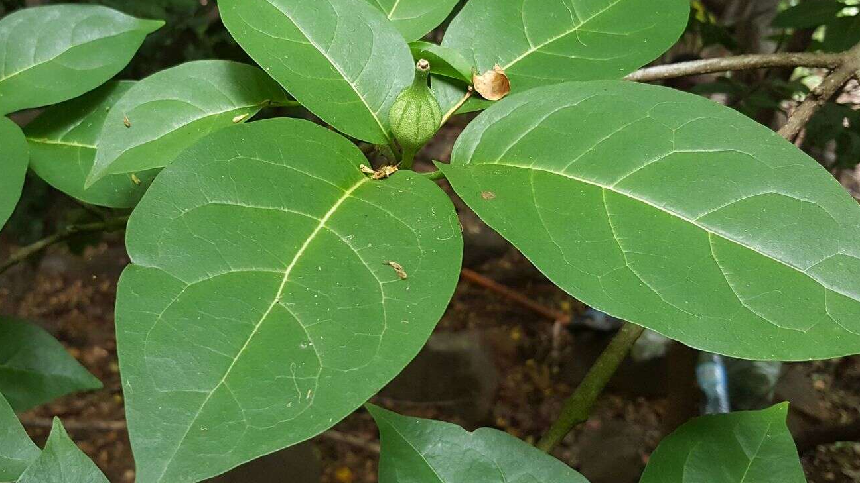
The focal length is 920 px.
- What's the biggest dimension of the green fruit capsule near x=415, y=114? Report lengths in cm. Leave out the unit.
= 2.9
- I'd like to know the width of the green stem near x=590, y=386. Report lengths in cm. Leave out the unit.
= 0.7
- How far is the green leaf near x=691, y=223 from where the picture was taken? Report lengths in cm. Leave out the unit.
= 20.9
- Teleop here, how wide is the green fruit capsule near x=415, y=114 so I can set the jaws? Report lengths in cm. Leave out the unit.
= 1.3
